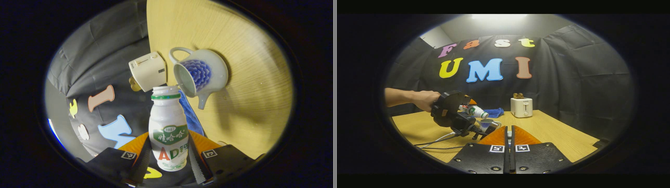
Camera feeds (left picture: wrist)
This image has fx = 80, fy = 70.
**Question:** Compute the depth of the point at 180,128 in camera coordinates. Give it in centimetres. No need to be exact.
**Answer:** 9 cm

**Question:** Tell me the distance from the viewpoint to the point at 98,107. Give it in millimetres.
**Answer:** 494 mm

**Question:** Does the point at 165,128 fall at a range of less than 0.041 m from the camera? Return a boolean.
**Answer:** false

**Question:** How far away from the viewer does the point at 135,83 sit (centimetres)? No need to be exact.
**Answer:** 42 cm

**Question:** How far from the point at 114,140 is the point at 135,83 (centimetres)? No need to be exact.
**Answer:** 52 cm

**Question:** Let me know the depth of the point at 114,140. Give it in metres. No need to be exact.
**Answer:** 0.44 m

